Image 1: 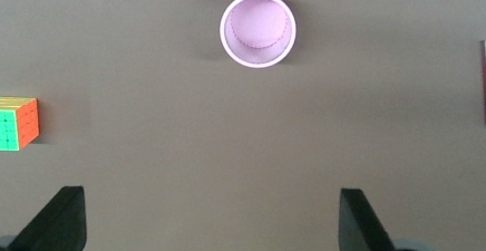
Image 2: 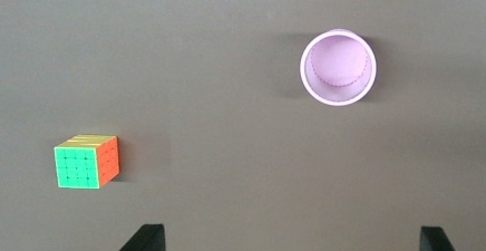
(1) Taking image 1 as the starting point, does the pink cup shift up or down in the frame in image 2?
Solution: down
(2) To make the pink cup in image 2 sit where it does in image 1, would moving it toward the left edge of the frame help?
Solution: yes
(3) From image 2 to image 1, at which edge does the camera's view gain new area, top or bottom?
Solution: bottom
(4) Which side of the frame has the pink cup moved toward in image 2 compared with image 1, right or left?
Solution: right
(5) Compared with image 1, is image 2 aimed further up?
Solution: yes
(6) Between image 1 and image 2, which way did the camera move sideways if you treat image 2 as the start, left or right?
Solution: right
